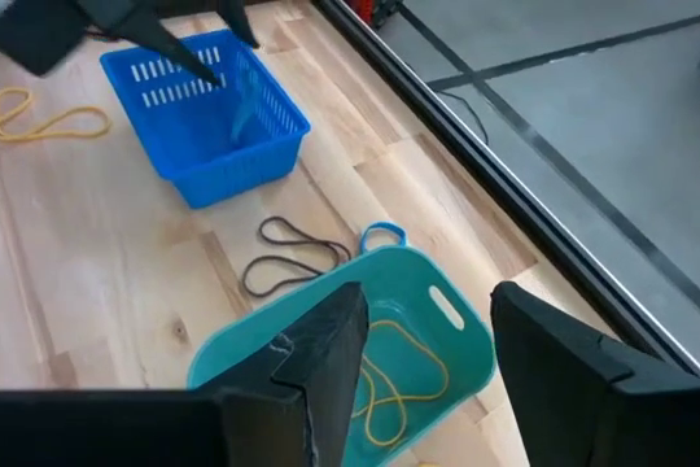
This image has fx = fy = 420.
Quick one: in the image, is the teal basket seen at (396,273) right of the blue basket seen at (183,110) or left of it?
right
Which vertical direction in the frame gets the teal basket seen at (396,273) over to the blue basket seen at (183,110)?
up
